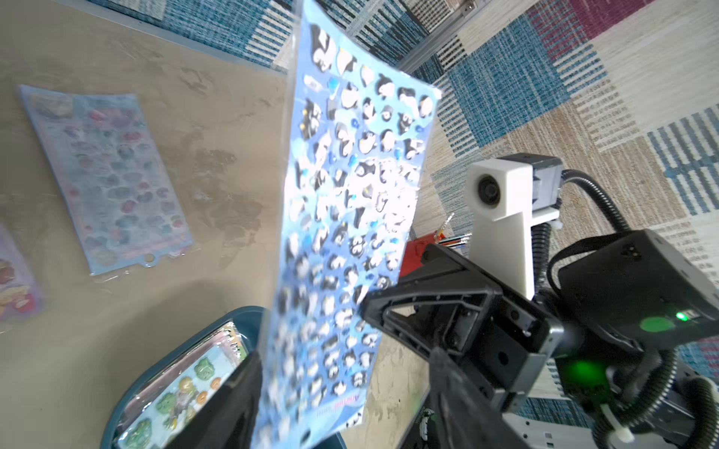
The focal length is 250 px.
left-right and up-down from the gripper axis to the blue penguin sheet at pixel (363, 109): right 0.7cm / up 7.7cm
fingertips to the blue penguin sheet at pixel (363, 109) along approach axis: 6.8cm
